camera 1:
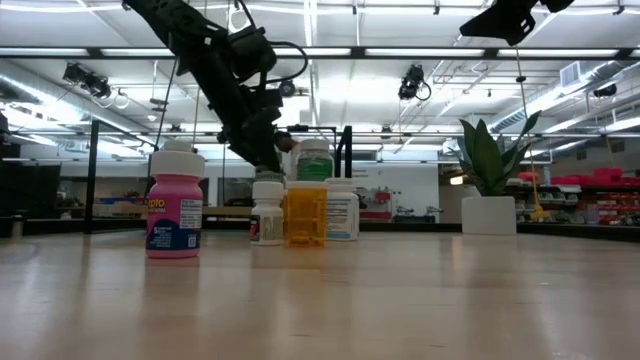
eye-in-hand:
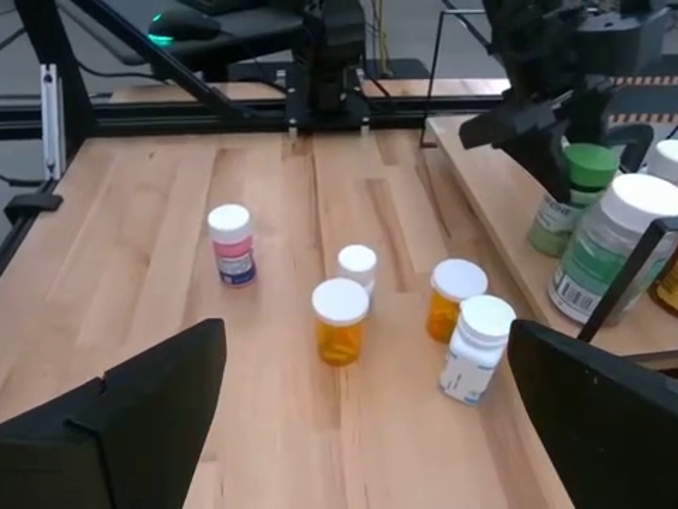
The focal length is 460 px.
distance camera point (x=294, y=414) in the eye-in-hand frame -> 0.364 m
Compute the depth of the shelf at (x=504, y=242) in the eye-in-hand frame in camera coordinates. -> 0.457 m
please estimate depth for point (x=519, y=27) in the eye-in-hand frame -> 0.356 m
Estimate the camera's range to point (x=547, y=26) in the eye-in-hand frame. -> 0.344 m
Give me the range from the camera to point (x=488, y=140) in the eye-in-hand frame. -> 0.358 m
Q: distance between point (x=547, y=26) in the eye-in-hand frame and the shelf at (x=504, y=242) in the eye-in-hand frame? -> 0.194 m
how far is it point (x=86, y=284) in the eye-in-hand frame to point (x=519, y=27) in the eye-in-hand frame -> 0.455 m
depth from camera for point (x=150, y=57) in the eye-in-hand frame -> 0.604 m
